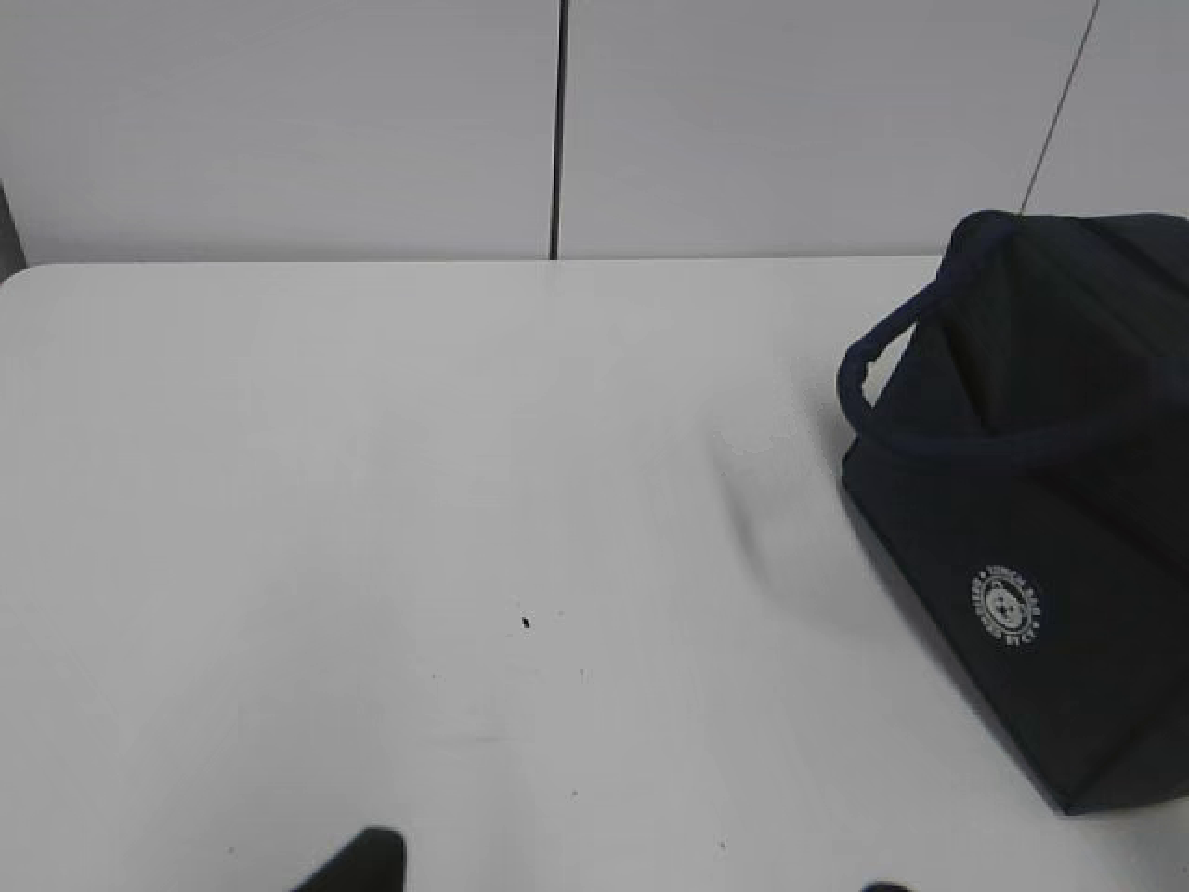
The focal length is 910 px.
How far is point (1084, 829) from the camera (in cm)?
35.6
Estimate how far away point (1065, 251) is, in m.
0.349
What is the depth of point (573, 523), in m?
0.465
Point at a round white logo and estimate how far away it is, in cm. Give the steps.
Location: (1004, 606)
Edge pixels: (979, 571), (1033, 640)
Size in pixels = √((1033 - 979)² + (640 - 571)²) = 88 px
Actual size ≈ 3.4 cm
Depth = focal length × actual size / size in pixels = 910 × 3.4 / 88 = 35.2 cm
